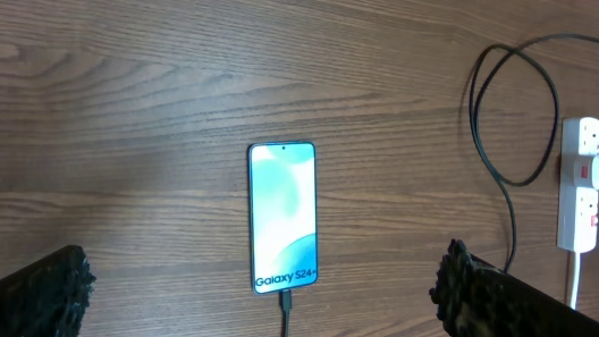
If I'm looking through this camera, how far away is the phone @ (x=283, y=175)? approx. 39.1 centimeters
